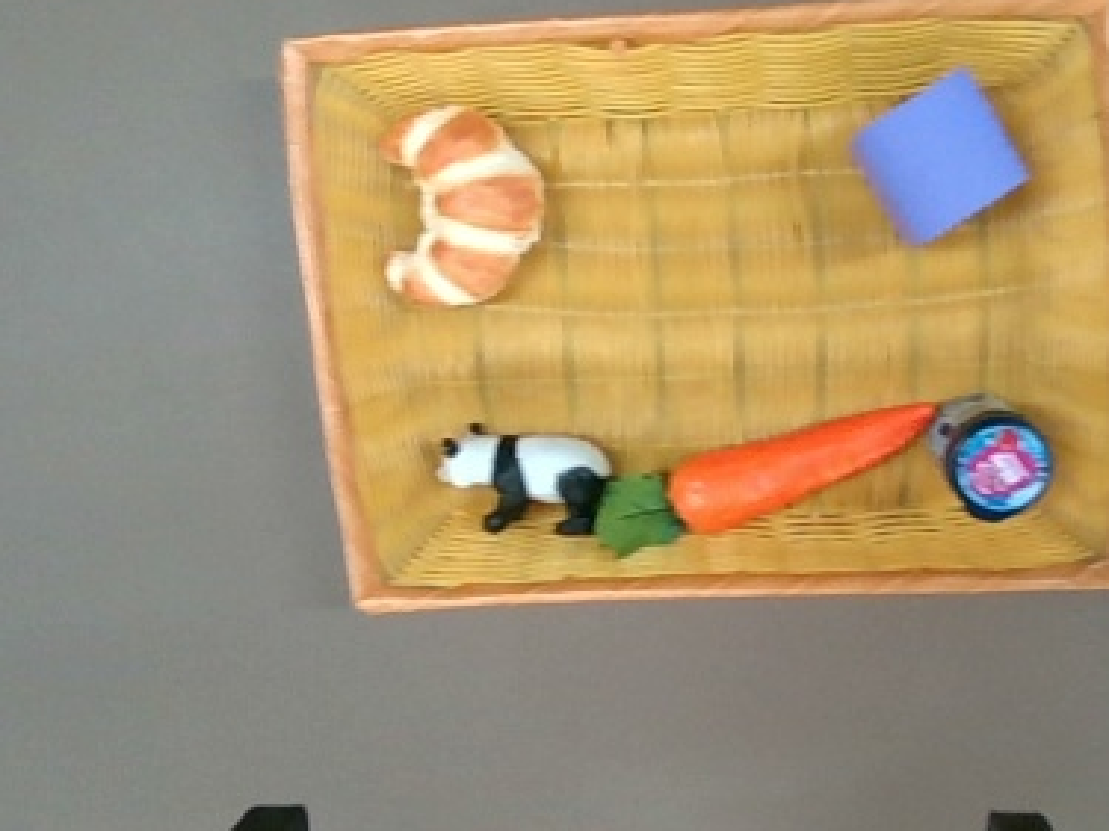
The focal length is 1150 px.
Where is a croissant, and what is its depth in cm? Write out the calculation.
Pixel: (483, 190)
Edge pixels: (460, 106), (468, 301)
Size in pixels = √((468 − 460)² + (301 − 106)²) = 195 px
True size ≈ 9.6 cm
Distance from the camera = focal length × true size / size in pixels = 1150 × 9.6 / 195 = 56.6 cm
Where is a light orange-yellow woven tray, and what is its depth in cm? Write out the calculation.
Pixel: (720, 288)
Edge pixels: (700, 13), (737, 591)
Size in pixels = √((737 − 700)² + (591 − 13)²) = 579 px
True size ≈ 28.0 cm
Distance from the camera = focal length × true size / size in pixels = 1150 × 28.0 / 579 = 55.6 cm
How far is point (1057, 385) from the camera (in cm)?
58.7
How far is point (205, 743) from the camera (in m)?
0.667
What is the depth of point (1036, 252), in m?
0.586
